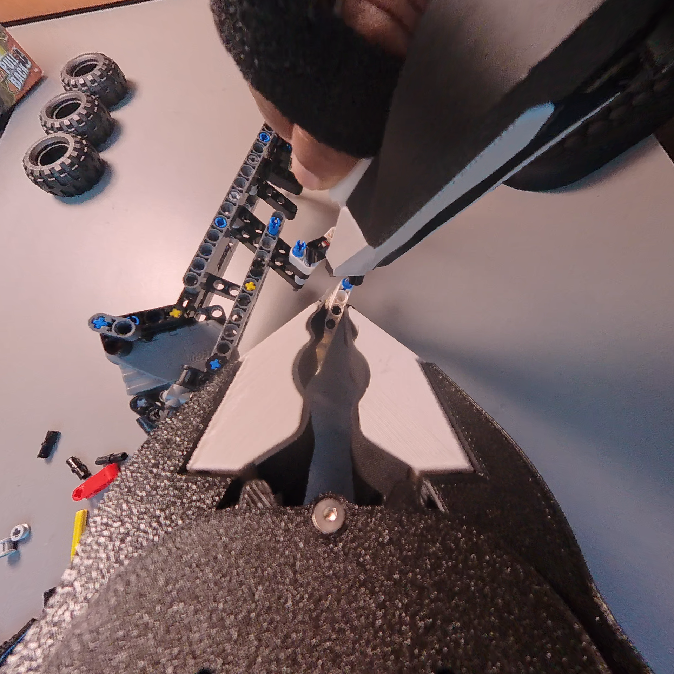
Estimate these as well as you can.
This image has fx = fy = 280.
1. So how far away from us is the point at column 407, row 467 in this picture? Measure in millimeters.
It's 64 millimeters away.
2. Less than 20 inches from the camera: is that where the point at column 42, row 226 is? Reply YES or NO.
YES
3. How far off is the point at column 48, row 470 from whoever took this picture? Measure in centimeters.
Maybe 17.2 centimeters.
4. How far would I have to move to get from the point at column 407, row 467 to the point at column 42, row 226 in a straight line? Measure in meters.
About 0.344 meters.
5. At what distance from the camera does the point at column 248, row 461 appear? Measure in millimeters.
Around 65 millimeters.
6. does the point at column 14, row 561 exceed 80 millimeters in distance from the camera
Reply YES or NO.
YES
